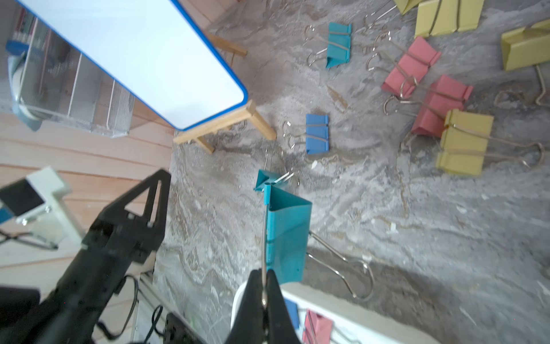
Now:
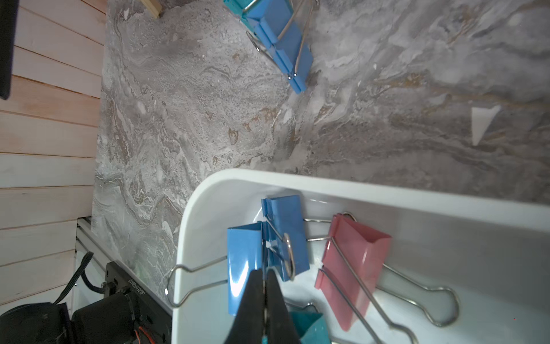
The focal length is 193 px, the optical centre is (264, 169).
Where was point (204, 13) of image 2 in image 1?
[240, 162]
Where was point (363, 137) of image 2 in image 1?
[322, 258]
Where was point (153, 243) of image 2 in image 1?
[204, 301]
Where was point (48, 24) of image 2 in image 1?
[139, 142]
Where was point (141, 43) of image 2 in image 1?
[199, 162]
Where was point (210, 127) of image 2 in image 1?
[244, 230]
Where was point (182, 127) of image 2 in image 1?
[226, 226]
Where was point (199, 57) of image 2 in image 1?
[237, 186]
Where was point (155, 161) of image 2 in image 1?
[206, 243]
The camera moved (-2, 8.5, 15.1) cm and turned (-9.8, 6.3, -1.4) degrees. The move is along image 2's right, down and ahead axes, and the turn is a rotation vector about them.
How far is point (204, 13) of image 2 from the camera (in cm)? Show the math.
Same point in image 1: (240, 162)
Lens distortion: small, but non-square pixels can throw off triangulation
Depth by eye ≈ 21.9 cm
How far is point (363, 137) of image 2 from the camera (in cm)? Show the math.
Same point in image 1: (322, 258)
Lens distortion: small, but non-square pixels can throw off triangulation
Depth by eye ≈ 12.7 cm
